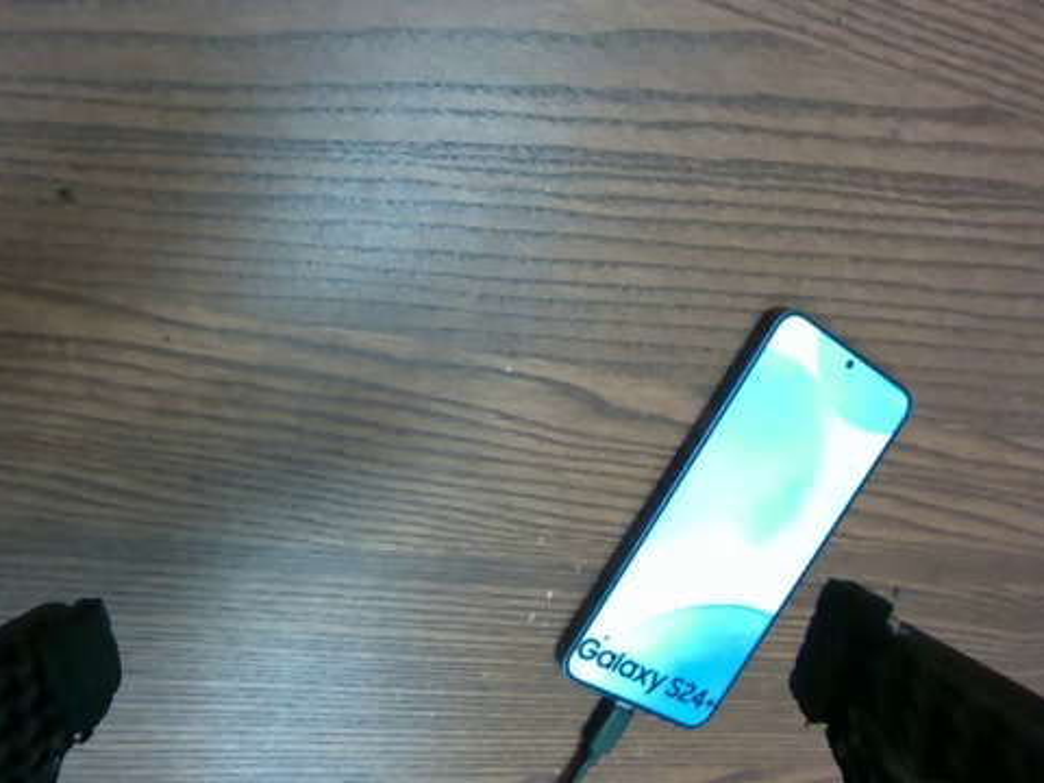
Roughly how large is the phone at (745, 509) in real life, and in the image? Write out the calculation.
Real size ≈ 15.5 cm
Opposite edges: (623, 702), (847, 349)
Size in the image = √((847 - 623)² + (702 - 349)²) = 418 px
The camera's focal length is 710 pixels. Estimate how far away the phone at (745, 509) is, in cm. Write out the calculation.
Depth = focal length · real size / size in the image = 710 · 15.5 / 418 = 26.3 cm
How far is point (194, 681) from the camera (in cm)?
23.3
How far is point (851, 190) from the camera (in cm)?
24.9
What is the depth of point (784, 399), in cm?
25.3
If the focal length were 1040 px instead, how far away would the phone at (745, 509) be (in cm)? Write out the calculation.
Depth = focal length · real size / size in the image = 1040 · 15.5 / 418 = 38.6 cm
